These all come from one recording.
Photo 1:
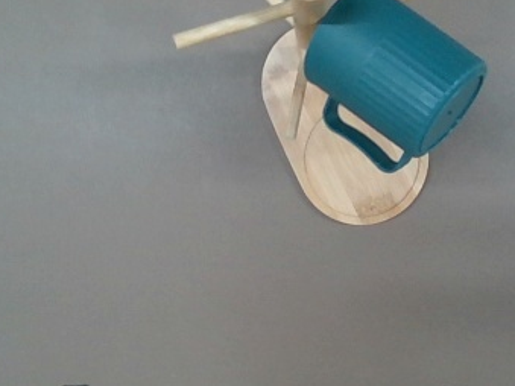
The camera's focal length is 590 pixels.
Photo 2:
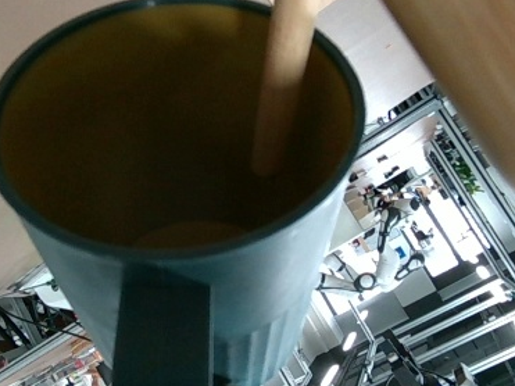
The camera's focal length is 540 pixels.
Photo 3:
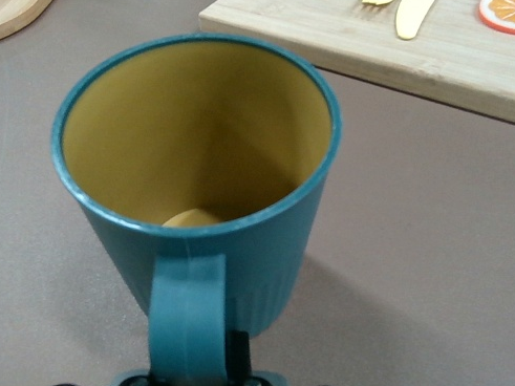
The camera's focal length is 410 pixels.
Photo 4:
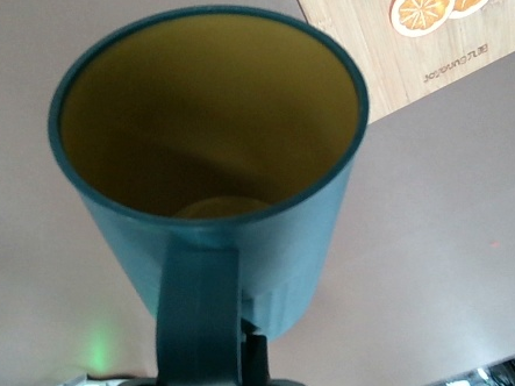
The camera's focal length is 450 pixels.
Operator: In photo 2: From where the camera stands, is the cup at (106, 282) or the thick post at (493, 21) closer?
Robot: The nearer one is the thick post.
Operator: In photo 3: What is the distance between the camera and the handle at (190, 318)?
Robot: It's about 9.0 cm away.
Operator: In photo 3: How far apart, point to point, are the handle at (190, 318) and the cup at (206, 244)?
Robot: Looks like 1.7 cm.
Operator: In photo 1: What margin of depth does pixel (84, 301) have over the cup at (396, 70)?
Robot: About 29.4 cm.
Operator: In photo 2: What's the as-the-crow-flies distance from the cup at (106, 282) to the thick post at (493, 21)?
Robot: That's roughly 7.6 cm.
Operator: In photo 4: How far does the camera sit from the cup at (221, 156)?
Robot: Somewhere near 17.4 cm.
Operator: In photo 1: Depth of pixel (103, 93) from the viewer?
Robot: I'd say 63.3 cm.
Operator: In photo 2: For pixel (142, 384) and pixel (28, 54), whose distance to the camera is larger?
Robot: Pixel (28, 54) is further.
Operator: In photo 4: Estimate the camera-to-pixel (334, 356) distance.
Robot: 101.1 cm from the camera.
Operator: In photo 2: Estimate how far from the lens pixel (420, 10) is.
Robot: It's 7.6 cm away.
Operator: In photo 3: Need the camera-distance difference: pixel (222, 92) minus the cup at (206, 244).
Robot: Just about 5.2 cm.
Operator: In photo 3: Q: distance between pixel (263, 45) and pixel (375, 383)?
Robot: Estimated: 13.2 cm.
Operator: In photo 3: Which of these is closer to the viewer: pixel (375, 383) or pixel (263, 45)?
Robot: Pixel (263, 45) is nearer.
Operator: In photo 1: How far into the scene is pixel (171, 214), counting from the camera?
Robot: The camera is 63.6 cm from pixel (171, 214).
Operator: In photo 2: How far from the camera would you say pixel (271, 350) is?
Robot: That's 13.9 cm.
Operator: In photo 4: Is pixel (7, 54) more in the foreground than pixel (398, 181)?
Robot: yes
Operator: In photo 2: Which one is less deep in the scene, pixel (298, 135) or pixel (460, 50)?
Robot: Pixel (460, 50) is nearer.
